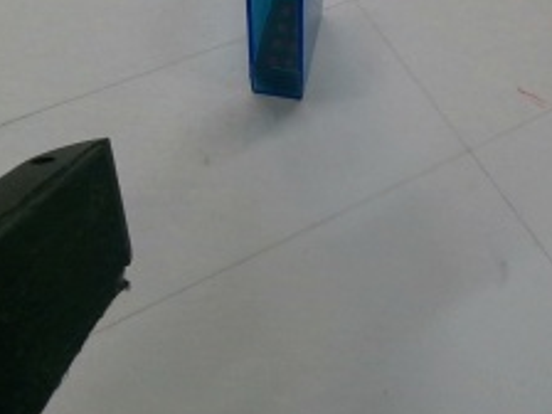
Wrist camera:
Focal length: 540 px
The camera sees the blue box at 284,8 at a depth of 17.9 cm.
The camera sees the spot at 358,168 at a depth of 20.3 cm.
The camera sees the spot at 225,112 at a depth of 21.7 cm.
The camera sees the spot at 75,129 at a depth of 21.6 cm.
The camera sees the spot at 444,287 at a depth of 18.0 cm.
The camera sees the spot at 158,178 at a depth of 20.4 cm.
